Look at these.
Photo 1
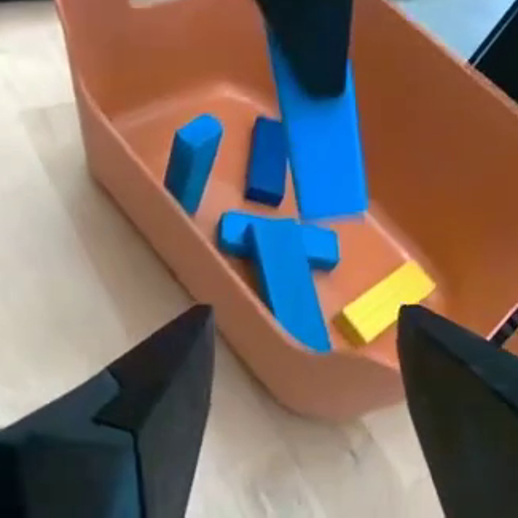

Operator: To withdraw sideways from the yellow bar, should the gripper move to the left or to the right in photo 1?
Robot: left
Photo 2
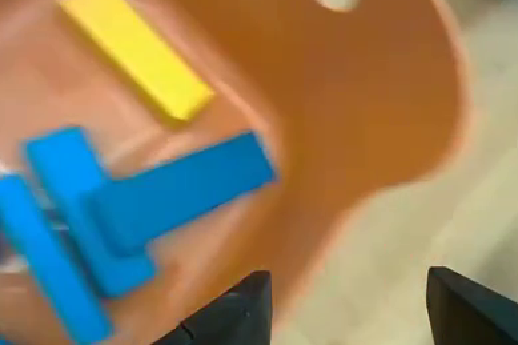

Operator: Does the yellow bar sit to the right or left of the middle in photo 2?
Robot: left
